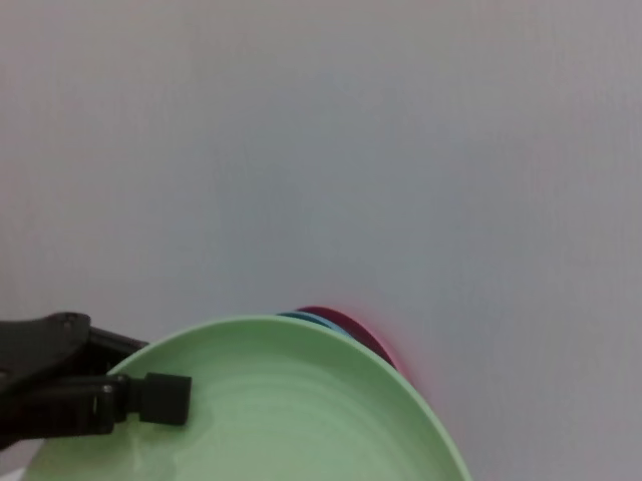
[request] Please tell me the depth of pixel [532, 236] as seen from the camera. Round it. Tell me briefly.
[reply] Around 0.41 m.
[request] Tell me the distance between the camera and pixel [574, 348]. Round it. Tell me briefly.
[reply] 0.40 m.
[request] Depth to pixel [532, 396], please. Round it. Tell me briefly.
[reply] 0.42 m or so.
[request] Tell me the distance between the camera and pixel [42, 145]. Round it. Answer in a sentence.
[reply] It's roughly 0.65 m from the lens.
[request] Where along the depth axis is pixel [256, 297], counting from the camera? Round it. Answer in a sentence.
[reply] It's roughly 0.54 m from the lens.
[request] So how far away from us is pixel [485, 406] in this picture? Round it. Answer in a sentence.
[reply] I'd say 0.45 m.
